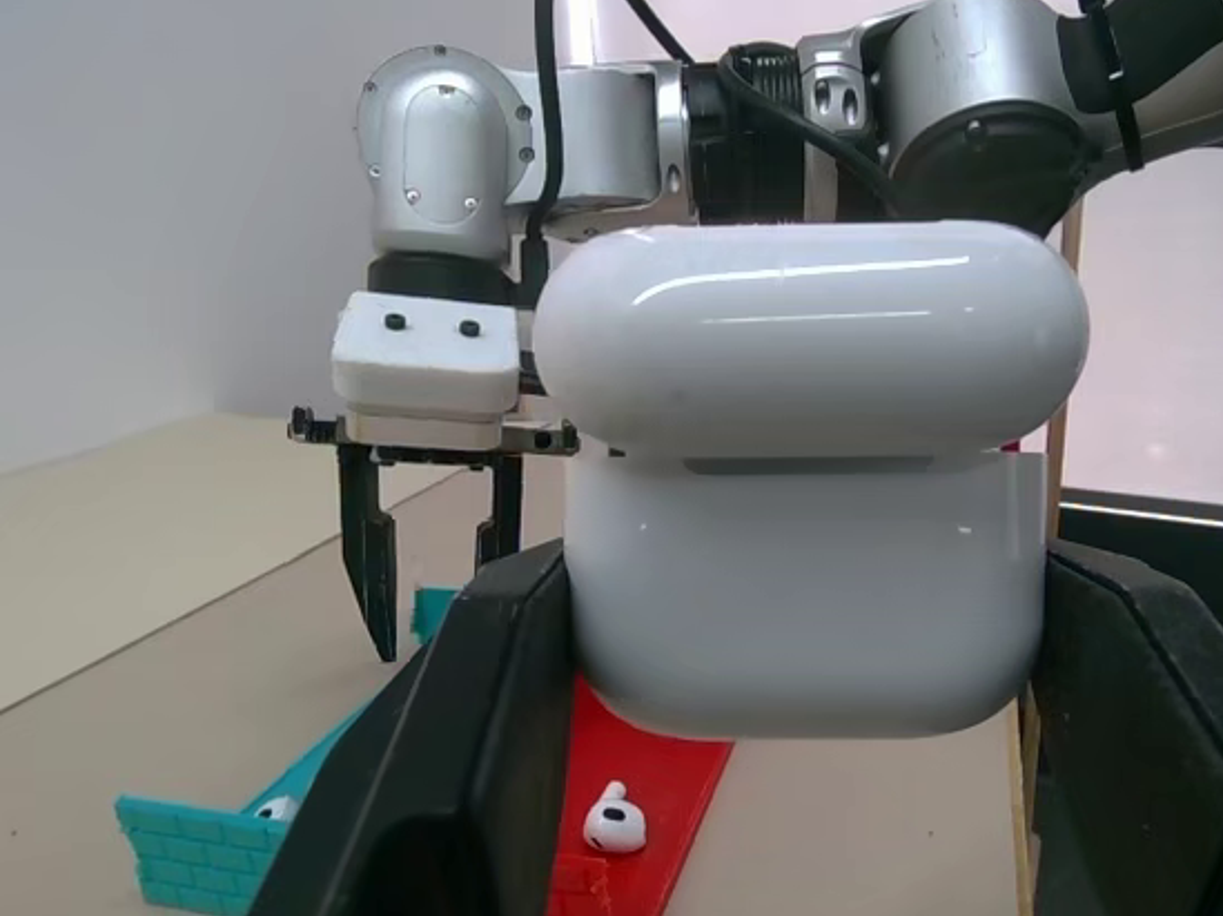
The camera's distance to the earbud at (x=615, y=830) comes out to 0.240 m.
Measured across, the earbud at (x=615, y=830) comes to 0.015 m.
